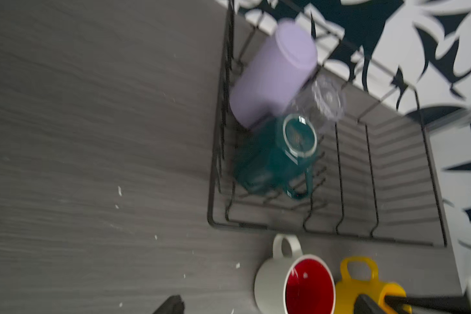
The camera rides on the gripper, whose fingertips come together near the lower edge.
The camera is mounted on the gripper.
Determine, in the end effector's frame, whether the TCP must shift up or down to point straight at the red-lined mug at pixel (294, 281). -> down
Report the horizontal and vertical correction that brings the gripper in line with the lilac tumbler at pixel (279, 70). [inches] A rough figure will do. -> right by 1, up by 3
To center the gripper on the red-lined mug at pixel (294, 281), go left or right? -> right
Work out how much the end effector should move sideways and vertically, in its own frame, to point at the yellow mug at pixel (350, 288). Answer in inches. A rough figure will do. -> right by 5, down by 8
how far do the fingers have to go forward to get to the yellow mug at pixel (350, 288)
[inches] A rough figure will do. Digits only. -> 7
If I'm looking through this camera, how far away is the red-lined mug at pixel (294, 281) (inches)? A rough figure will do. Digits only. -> 13
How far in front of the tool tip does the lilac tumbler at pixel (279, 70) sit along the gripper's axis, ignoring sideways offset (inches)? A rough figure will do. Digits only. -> 9
